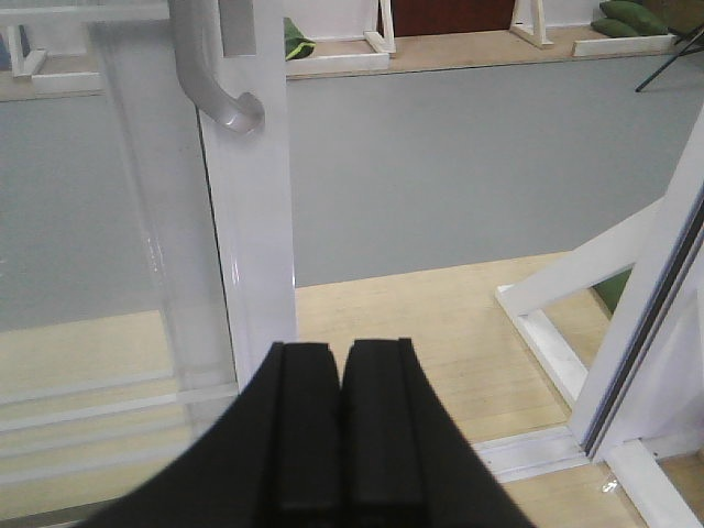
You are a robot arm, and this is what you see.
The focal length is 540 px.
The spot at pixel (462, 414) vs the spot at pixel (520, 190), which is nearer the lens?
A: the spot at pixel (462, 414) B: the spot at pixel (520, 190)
A
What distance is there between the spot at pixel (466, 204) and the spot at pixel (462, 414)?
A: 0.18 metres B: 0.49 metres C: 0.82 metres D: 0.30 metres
C
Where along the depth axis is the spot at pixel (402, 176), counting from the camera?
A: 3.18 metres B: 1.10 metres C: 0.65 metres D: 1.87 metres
D
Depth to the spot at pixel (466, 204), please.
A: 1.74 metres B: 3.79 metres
A
